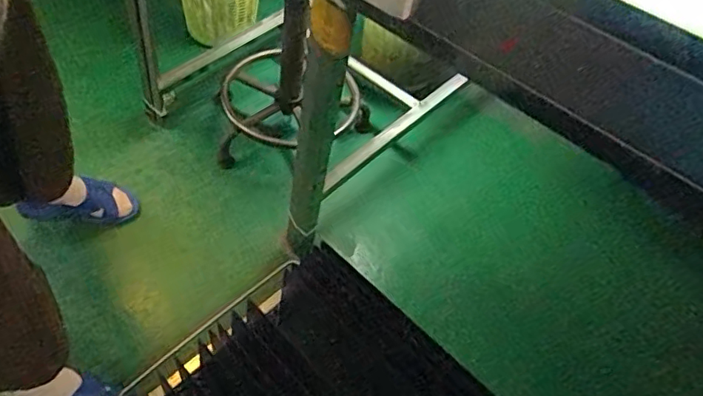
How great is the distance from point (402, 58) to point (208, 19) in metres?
0.552

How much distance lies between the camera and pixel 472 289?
1.416m

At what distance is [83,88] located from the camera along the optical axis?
1.322 metres

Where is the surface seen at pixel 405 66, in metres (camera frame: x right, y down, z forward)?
(0.129, -0.323, 1.427)

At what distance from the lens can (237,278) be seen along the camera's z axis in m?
1.184

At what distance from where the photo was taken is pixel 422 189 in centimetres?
150.0

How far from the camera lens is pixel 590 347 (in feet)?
4.051

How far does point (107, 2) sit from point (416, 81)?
78.1cm

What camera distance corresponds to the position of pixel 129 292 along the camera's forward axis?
110.9 centimetres

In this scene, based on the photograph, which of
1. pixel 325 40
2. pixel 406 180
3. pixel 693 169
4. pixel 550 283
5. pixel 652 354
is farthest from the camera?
pixel 406 180

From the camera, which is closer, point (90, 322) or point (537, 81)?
point (537, 81)

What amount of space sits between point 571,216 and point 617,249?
106mm

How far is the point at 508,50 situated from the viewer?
58.4cm

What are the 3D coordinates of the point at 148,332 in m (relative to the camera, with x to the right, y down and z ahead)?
(-0.387, 0.257, 1.054)

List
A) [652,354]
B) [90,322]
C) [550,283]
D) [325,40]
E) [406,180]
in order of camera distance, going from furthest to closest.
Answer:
[406,180] > [550,283] > [652,354] > [90,322] > [325,40]

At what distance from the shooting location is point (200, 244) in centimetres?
123.4

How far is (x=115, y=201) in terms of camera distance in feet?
3.839

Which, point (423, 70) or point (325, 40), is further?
point (423, 70)

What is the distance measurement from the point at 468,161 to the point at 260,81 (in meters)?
0.534

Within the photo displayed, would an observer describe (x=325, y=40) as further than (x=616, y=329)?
No

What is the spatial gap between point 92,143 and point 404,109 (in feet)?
2.465

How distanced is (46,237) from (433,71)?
0.930m

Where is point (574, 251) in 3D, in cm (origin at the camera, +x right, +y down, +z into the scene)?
(43.6, 10.4, 122.7)
